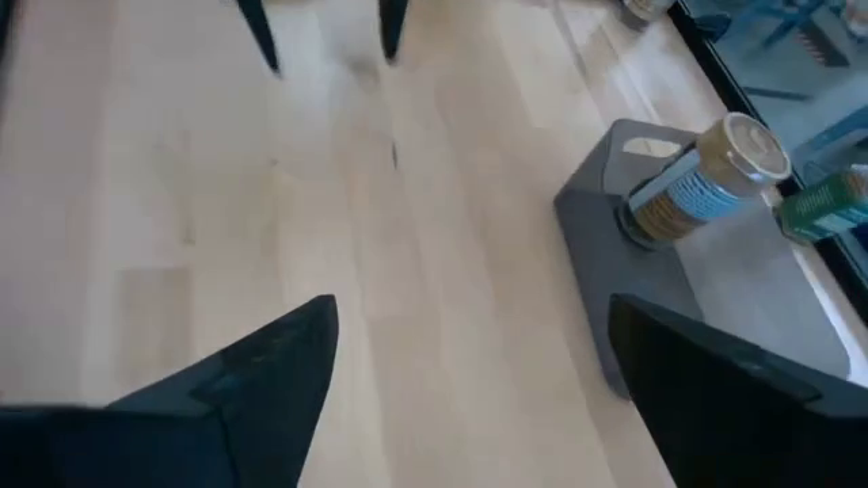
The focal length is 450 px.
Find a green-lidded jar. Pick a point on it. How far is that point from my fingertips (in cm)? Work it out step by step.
Where the fingertips would meet: pixel (475, 320), depth ≈ 10.9 cm
Green-lidded jar: pixel (823, 210), depth ≈ 44.8 cm
Forward = object depth - fingertip depth = 44.8 - 10.9 = 33.9 cm
Right of the fingertips ≈ 38.9 cm
Down from the fingertips ≈ -5.3 cm
Total distance = √(forward² + right² + down²) = √(33.9² + 38.9² + (-5.3)²) = 51.9 cm
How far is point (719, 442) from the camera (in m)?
0.07
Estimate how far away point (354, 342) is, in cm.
26.2
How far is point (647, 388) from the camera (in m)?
0.09
